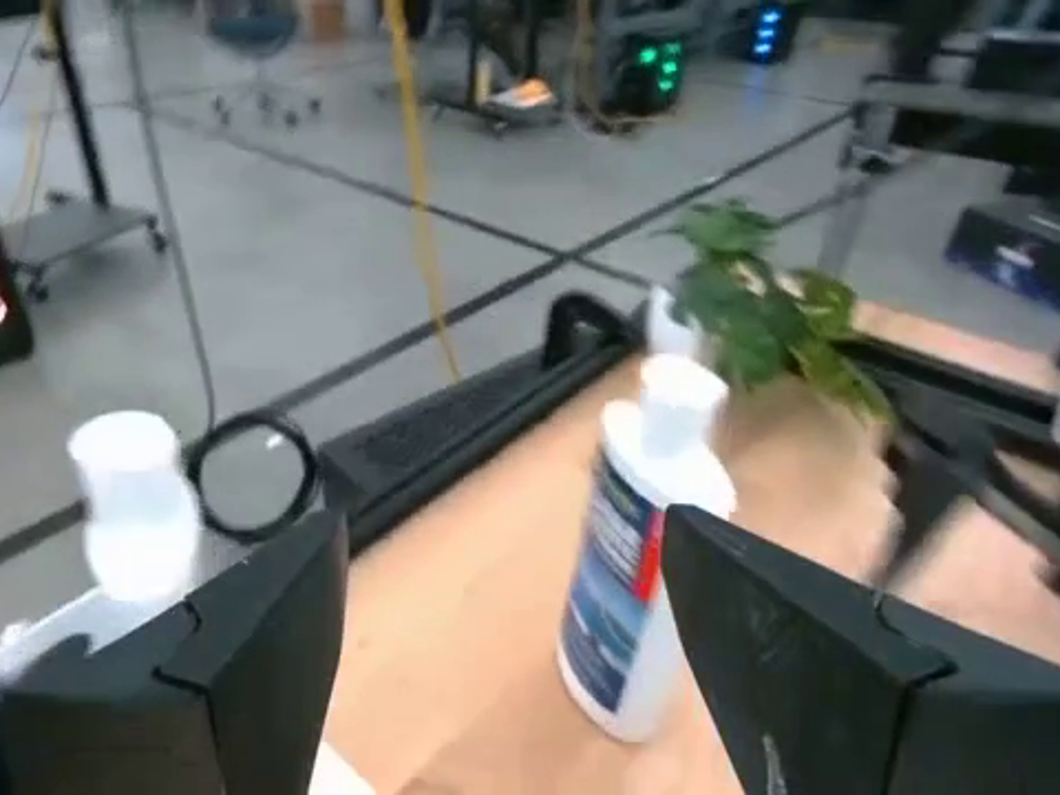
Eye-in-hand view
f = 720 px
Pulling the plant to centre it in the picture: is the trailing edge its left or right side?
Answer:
Right
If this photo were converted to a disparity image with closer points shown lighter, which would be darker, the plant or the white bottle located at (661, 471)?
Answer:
The plant
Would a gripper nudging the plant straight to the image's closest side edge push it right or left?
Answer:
Right
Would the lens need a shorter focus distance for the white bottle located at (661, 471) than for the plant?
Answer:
Yes
